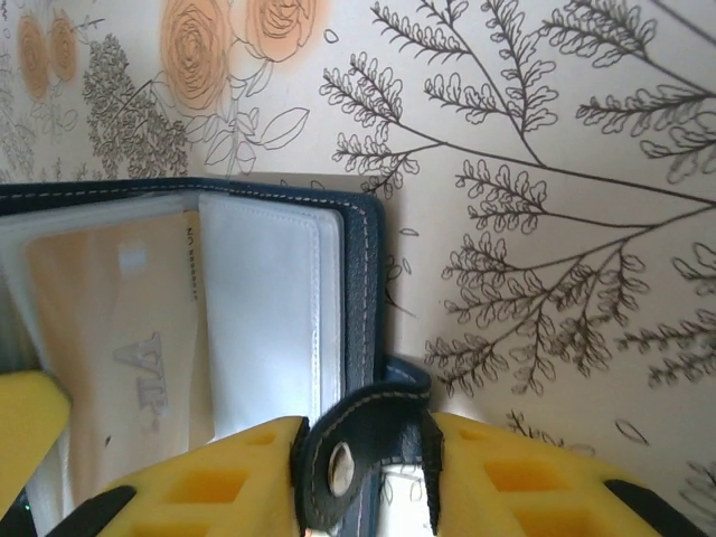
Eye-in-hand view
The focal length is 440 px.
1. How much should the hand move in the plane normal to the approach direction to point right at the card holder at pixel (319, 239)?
0.5 inches to the left, then 1.2 inches up
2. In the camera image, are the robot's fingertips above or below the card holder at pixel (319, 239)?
below
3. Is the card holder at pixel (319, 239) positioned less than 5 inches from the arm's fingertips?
yep
